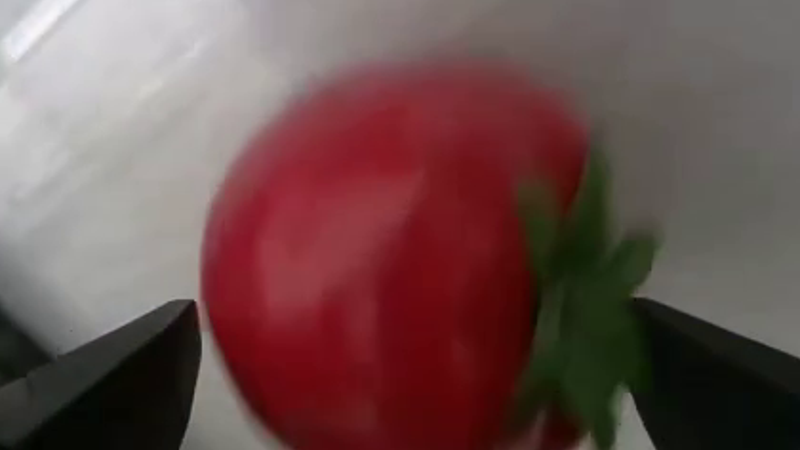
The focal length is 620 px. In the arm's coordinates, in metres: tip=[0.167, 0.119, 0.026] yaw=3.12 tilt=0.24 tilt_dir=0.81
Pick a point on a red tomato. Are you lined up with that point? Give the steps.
Red tomato: pixel (370, 277)
Where the gripper would land: (409, 331)
Error right in the picture ≈ -0.005 m
Error up in the picture ≈ 0.024 m
Picture right, in the arm's axes = (cos(yaw), sin(yaw)) = (cos(3.12), sin(3.12)) = (-1.000, 0.022)
Picture up, in the arm's axes = (-sin(yaw), cos(yaw)) = (-0.022, -1.000)
Move = error right · picture right + error up · picture up = -0.005 · (-1.000, 0.022) + 0.024 · (-0.022, -1.000) = (0.004, -0.024) m
New position = tip + move = (0.167, 0.119) + (0.004, -0.024) = (0.171, 0.095) m
Length of the move = √(0.004² + (-0.024)²) = 0.024 m
Lined up (within 0.02 m)? 0.024 ≥ 0.02, so no
